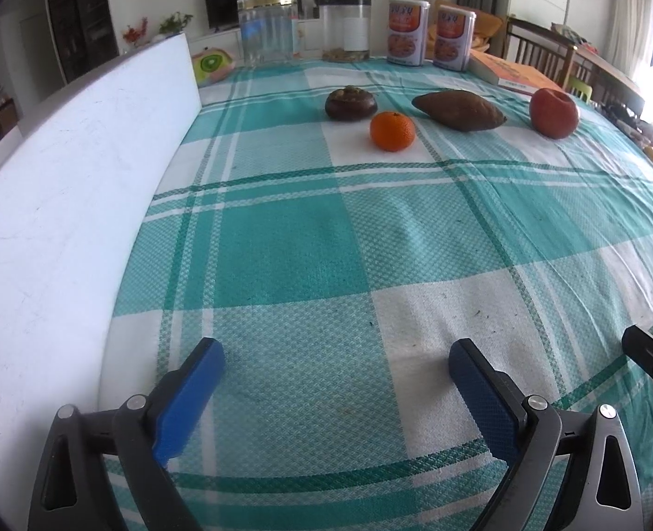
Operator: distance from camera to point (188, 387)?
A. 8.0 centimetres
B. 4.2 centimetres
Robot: A.
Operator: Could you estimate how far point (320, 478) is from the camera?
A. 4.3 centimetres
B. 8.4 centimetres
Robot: B.
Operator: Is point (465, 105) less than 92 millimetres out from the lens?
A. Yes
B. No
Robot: B.
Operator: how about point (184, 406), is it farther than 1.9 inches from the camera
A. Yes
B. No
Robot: A.
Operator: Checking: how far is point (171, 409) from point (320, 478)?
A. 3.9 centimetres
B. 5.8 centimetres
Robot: B.
